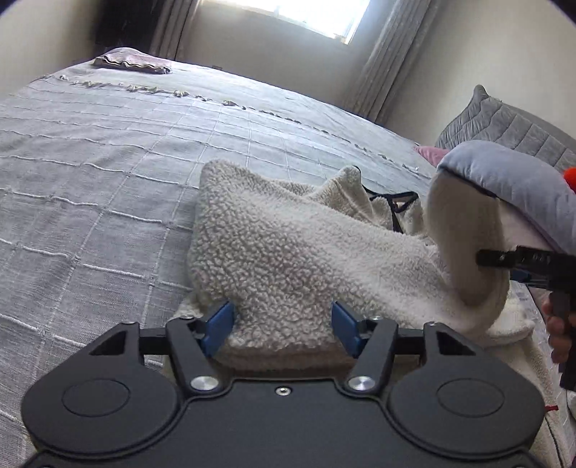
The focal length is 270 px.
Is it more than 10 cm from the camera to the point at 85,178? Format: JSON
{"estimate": true}
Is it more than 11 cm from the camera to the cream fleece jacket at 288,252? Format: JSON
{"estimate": true}
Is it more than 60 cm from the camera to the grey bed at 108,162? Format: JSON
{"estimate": false}
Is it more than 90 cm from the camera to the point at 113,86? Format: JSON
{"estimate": false}
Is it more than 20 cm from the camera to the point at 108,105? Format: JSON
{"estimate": true}
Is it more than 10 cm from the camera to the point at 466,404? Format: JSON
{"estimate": false}
